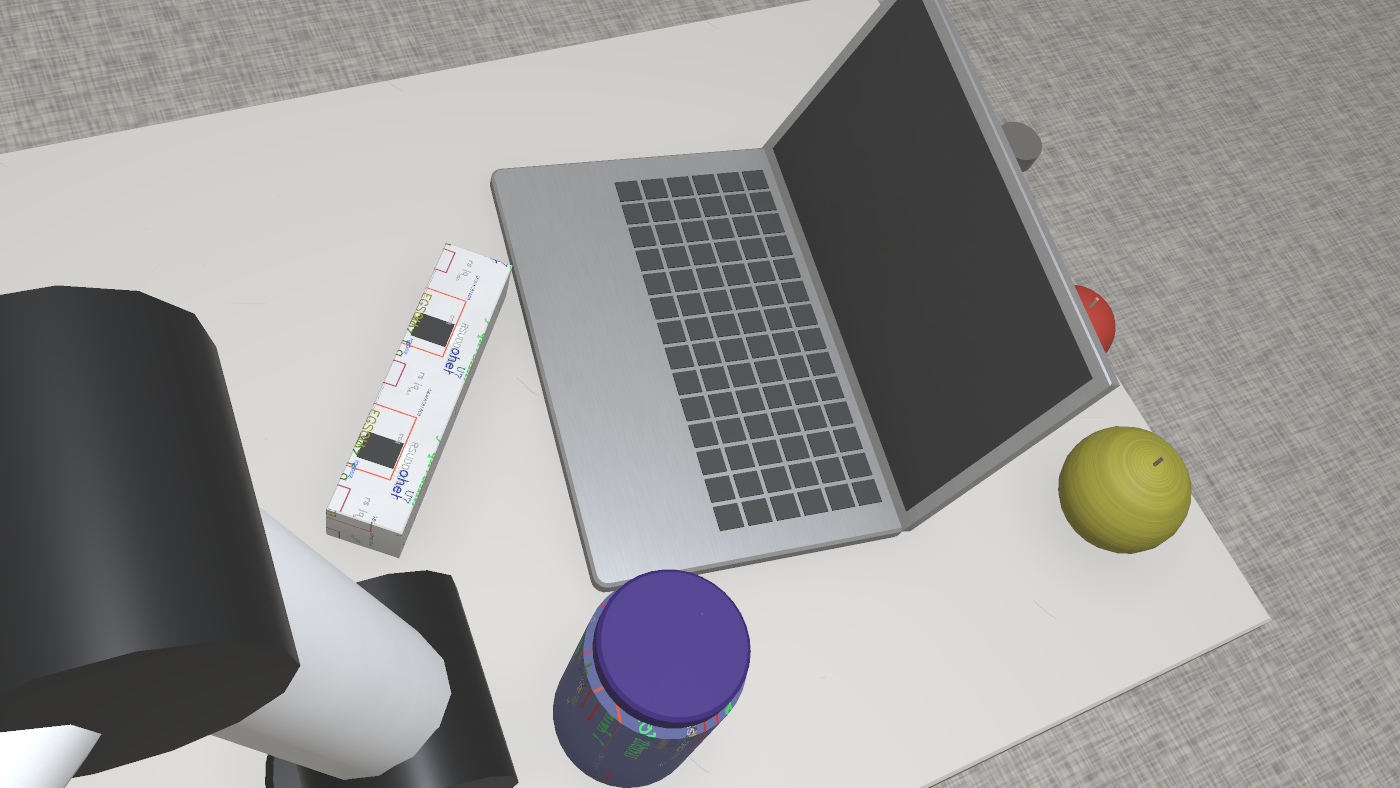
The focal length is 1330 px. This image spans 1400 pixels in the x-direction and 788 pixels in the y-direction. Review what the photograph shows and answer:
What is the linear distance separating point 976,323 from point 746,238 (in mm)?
200

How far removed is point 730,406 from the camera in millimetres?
856

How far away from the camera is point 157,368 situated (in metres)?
0.328

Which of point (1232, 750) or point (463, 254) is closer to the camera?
point (463, 254)

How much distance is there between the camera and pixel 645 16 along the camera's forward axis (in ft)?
7.511

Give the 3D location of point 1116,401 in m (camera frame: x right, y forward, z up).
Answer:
(0.296, 0.949, -0.005)

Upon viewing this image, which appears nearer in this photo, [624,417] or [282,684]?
[282,684]

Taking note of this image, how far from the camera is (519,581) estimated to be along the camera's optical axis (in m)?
0.781

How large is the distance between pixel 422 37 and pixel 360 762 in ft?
5.959

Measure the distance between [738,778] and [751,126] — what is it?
0.479 m

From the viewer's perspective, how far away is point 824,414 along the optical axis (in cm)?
87.2

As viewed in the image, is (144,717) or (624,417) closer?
(144,717)

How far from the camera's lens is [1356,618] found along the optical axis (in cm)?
204.2

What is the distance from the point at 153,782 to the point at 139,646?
450 millimetres

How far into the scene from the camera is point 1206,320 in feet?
7.419

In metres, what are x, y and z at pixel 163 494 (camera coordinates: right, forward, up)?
(-0.125, 0.311, -0.023)

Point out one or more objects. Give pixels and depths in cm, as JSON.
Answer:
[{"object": "box", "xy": [418, 403], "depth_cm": 77.8}, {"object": "jar", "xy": [651, 678], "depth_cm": 63.4}]

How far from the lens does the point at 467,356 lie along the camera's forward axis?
800 mm
